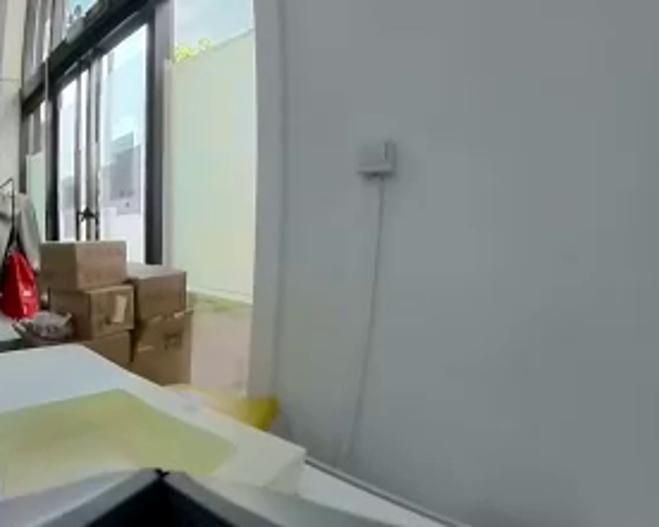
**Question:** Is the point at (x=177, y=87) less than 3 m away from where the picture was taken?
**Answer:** Yes

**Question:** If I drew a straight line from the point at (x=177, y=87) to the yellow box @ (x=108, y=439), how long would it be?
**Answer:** 1.87 m

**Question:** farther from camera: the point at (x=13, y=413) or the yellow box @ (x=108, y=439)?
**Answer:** The yellow box @ (x=108, y=439)

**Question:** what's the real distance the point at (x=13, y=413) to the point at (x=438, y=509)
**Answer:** 0.98 m

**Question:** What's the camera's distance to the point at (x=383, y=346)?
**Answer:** 0.95 m

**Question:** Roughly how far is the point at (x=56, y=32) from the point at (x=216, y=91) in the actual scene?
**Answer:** 2.38 m

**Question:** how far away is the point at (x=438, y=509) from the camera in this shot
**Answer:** 0.86 m

